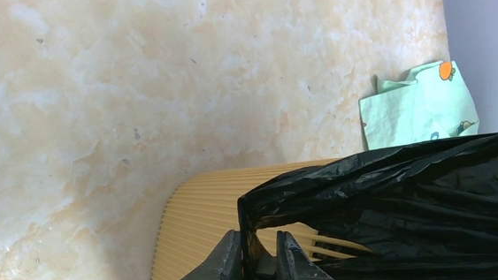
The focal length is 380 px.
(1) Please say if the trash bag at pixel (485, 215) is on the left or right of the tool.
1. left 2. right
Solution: 2
